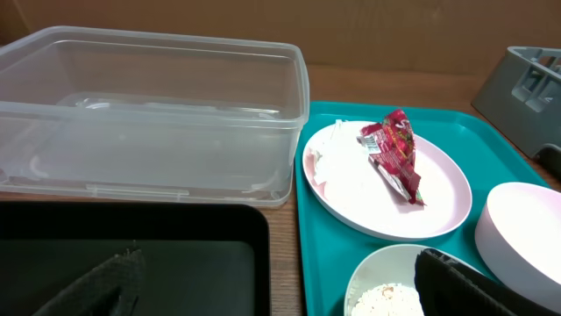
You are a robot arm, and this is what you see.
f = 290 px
- left or right to line up w/ the plate located at 361,200?
- right
- Report the depth value at the plate located at 361,200.
- 30.7 centimeters
